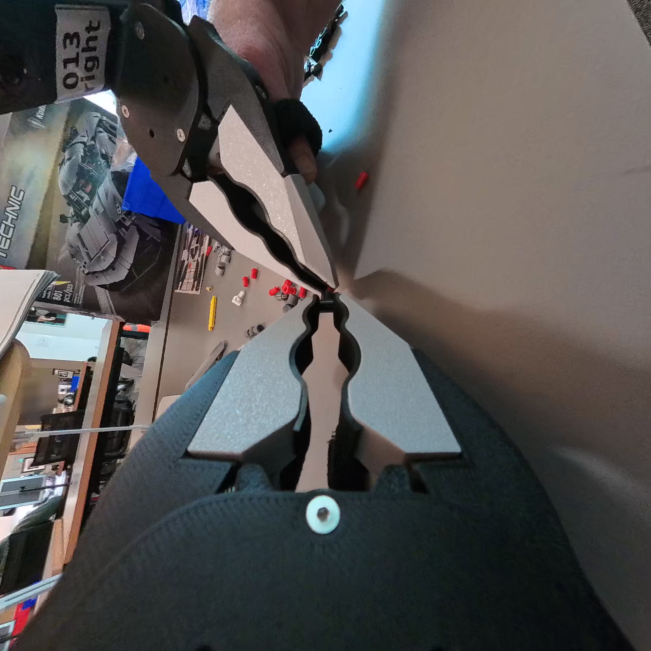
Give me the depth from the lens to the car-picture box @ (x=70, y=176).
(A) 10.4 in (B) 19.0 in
B
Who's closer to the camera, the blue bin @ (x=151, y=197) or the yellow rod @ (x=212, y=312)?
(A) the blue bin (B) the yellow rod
B
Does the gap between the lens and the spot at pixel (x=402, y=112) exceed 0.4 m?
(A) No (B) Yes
A
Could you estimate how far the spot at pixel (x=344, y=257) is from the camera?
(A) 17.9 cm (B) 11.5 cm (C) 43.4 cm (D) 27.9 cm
A
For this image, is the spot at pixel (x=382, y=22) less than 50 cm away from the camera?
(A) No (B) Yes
B
